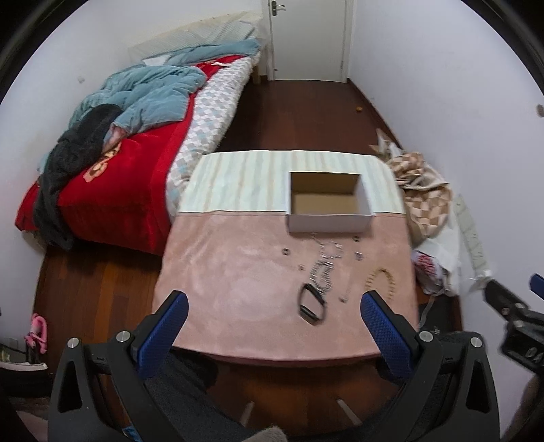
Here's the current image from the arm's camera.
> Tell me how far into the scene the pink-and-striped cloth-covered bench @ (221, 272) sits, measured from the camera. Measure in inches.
16.6 inches.
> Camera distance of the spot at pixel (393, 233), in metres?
0.446 metres.
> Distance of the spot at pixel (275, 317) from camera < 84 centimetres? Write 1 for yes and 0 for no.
1
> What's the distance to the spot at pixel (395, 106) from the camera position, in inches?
44.2 inches.
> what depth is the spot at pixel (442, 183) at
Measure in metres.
0.688 metres.
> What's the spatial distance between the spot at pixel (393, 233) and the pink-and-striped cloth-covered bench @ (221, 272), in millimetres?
408 millimetres.
